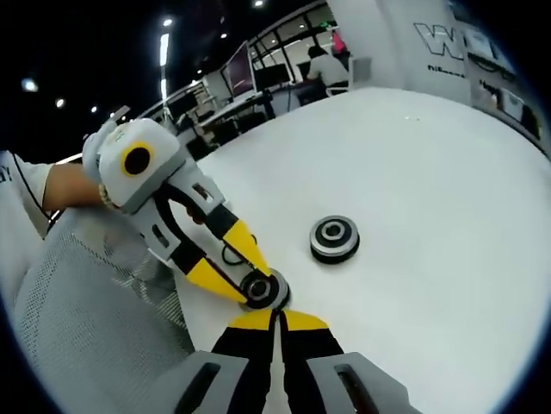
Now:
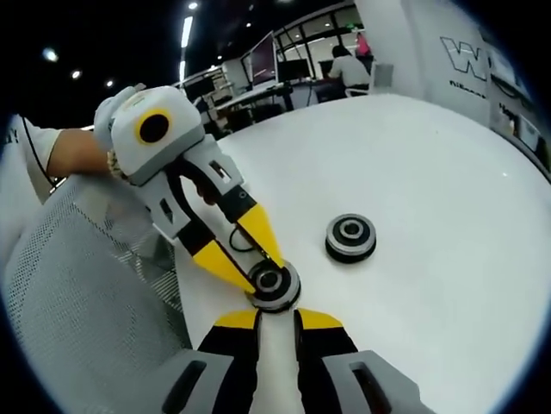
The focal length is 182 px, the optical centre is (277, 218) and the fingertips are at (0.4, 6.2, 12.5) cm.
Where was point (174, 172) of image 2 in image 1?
[161, 197]
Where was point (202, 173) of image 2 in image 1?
[187, 196]
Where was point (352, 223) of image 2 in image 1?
[333, 225]
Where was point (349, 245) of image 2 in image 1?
[332, 247]
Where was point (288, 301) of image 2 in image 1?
[278, 306]
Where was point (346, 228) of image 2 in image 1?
[328, 231]
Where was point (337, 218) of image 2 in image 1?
[320, 222]
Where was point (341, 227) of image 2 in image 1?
[323, 230]
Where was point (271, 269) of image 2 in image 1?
[260, 278]
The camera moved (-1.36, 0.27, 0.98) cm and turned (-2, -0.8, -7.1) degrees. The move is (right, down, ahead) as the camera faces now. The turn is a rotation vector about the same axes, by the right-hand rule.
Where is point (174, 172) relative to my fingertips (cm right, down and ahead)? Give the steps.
Same point in image 1: (161, 197)
Lens distortion: too large to triangulate
Depth by eye ≈ 13.7 cm
Right of the camera ≈ -9.0 cm
Down from the camera ≈ -4.1 cm
From the fingertips = (right, down, depth) - fingertips = (-9.0, -4.1, 13.7) - (0.4, 6.2, 12.5) = (-9.4, -10.3, 1.2) cm
If I closed now, would that point be between the fingertips? no
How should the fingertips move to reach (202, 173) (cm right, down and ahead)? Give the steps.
Same point in image 1: (187, 196)
Lens distortion: small
With the camera's turn undone = (187, 196) rotated by (2, 0.8, 7.1) degrees = (193, 179)
Disparity in x = 193 - 202 = -9 px, too small to triangulate
Depth by eye ≈ 13.3 cm
Right of the camera ≈ -6.0 cm
Down from the camera ≈ -3.6 cm
From the fingertips = (right, down, depth) - fingertips = (-6.0, -3.6, 13.3) - (0.4, 6.2, 12.5) = (-6.4, -9.8, 0.8) cm
If I closed now, would that point be between the fingertips? no
